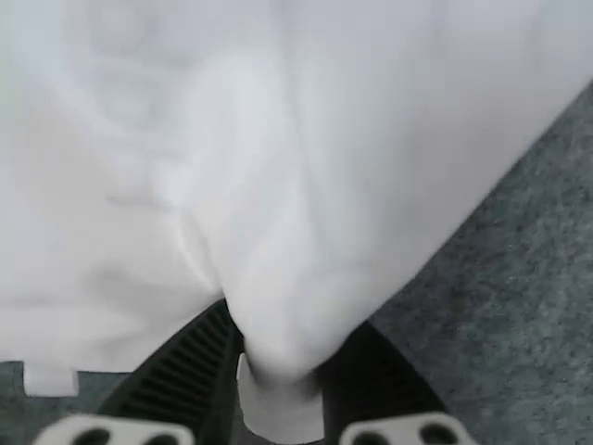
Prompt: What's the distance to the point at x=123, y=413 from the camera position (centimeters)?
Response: ~9.1 centimeters.

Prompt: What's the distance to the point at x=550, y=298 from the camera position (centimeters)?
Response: ~16.2 centimeters.

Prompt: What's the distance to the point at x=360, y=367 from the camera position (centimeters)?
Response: ~10.9 centimeters.

